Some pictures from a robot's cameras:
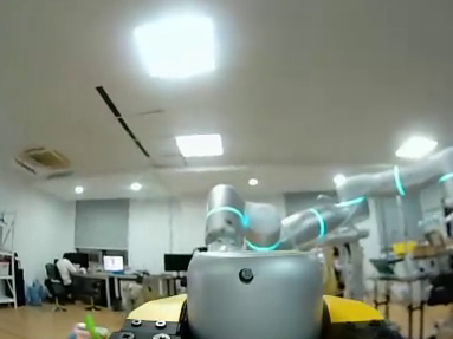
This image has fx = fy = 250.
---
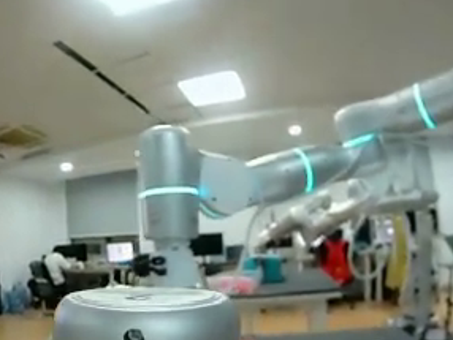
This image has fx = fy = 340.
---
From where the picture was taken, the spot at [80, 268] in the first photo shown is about 4.19 meters away.
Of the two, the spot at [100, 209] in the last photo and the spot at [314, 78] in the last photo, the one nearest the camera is the spot at [314, 78] in the last photo.
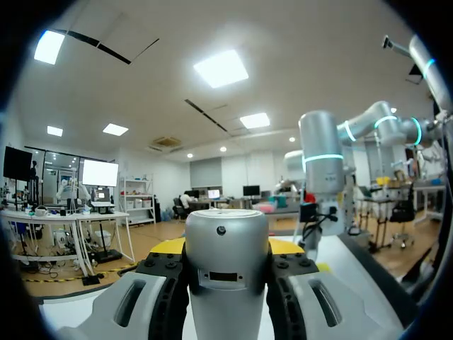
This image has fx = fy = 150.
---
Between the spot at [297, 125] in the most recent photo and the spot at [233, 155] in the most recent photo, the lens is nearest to the spot at [297, 125] in the most recent photo.
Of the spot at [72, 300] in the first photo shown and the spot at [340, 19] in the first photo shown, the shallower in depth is the spot at [340, 19] in the first photo shown.
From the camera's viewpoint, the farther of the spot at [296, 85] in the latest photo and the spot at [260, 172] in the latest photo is the spot at [260, 172] in the latest photo.
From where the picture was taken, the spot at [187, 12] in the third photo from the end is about 1.56 meters away.
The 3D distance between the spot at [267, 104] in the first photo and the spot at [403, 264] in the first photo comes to 3.85 meters.
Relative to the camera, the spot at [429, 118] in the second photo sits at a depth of 0.61 meters.
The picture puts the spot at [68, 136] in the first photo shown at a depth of 2.97 meters.
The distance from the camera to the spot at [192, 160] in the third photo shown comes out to 5.81 meters.
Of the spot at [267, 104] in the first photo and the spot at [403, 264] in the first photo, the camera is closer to the spot at [267, 104] in the first photo.
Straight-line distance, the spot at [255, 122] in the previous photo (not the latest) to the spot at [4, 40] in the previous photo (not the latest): 3.13 meters.
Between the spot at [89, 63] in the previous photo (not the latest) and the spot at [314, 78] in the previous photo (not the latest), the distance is 2.29 meters.
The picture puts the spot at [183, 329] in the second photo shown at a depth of 0.07 meters.
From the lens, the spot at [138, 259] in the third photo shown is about 1.70 meters away.
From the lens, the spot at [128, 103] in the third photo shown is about 2.11 meters away.
